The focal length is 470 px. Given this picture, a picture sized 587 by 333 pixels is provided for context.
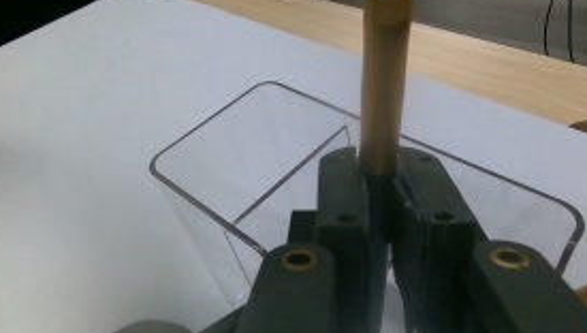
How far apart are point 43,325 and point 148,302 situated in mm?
54

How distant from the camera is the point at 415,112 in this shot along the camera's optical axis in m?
0.316

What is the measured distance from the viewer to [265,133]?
0.198 meters

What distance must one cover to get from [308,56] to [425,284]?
0.336 metres

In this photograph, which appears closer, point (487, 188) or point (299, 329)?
point (299, 329)

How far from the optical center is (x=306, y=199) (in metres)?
0.165

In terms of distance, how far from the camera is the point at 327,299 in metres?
0.061

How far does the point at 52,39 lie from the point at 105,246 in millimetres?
323

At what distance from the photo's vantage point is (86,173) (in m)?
0.334

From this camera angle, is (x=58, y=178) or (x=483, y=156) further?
(x=58, y=178)

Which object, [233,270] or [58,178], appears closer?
[233,270]

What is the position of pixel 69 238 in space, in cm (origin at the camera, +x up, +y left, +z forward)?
(-4.3, 13.4, 29.2)

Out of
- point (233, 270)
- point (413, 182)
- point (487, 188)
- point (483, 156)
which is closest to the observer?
point (413, 182)

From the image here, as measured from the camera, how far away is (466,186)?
14.3 cm

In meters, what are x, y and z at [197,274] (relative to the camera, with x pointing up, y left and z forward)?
(-0.058, 0.050, 0.255)

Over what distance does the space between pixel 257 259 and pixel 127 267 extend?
0.157 m

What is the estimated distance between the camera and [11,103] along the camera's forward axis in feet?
1.393

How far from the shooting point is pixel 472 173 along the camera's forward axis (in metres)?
0.139

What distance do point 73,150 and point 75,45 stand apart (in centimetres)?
18.0

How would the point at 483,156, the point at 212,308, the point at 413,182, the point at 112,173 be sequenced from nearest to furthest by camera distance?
the point at 413,182 → the point at 212,308 → the point at 483,156 → the point at 112,173

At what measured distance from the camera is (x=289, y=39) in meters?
0.420

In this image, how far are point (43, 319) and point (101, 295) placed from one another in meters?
0.030

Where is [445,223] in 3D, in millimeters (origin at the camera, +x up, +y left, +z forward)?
(-9, -25, 74)
